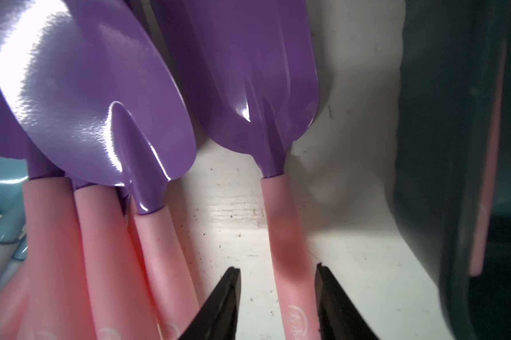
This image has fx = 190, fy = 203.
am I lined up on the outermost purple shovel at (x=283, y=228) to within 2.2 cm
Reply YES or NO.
YES
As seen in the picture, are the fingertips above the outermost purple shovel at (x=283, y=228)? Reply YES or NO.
NO
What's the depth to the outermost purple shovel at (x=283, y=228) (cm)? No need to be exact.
11 cm
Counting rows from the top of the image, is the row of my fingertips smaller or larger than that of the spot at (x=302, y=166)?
larger
